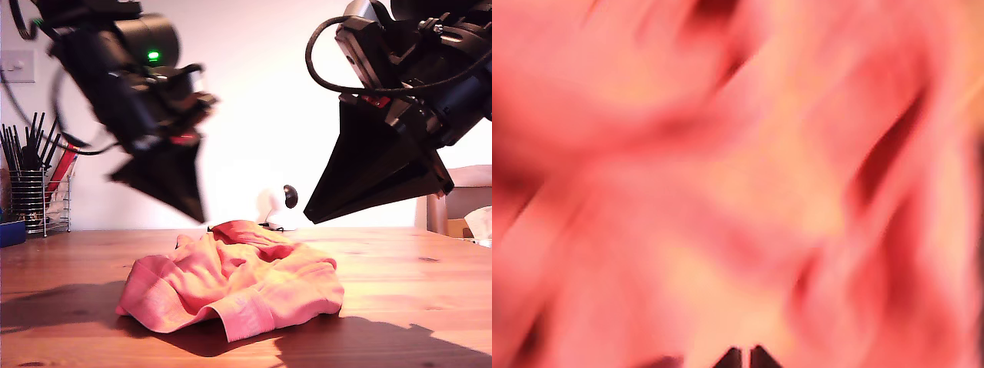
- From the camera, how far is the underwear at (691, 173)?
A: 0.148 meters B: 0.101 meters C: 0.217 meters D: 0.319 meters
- C
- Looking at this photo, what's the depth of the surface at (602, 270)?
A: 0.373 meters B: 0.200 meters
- B
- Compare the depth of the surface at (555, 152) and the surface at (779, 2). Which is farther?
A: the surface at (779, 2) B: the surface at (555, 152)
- A
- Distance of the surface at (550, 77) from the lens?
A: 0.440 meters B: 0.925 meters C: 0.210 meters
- C
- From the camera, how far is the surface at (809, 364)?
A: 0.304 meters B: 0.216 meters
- B
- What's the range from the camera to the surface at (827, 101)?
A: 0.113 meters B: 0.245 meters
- B
